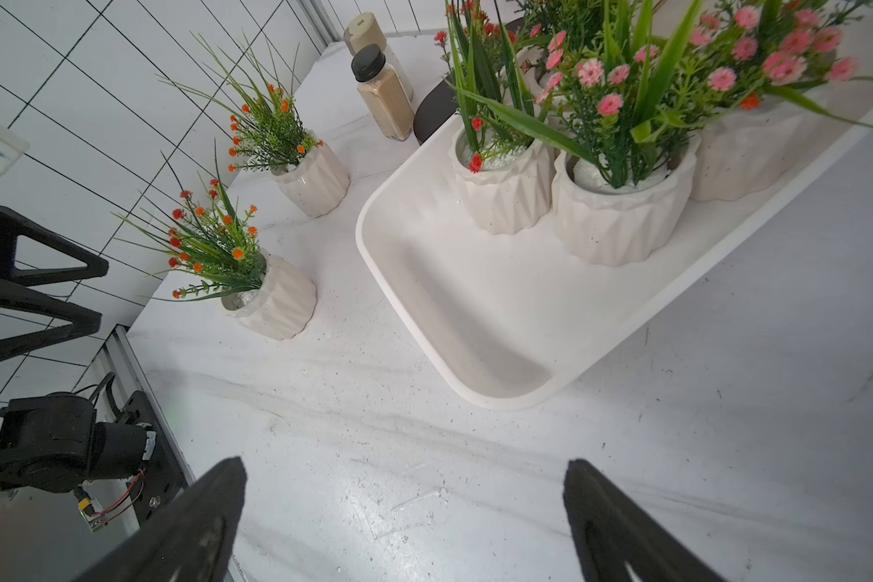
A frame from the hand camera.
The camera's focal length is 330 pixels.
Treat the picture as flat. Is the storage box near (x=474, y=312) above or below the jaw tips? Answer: above
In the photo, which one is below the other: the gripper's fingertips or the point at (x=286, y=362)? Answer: the gripper's fingertips
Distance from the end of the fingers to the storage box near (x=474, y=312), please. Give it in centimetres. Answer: 24.0 cm
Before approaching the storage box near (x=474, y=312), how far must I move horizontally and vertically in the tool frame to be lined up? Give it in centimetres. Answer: right by 6.8 cm / down by 7.4 cm
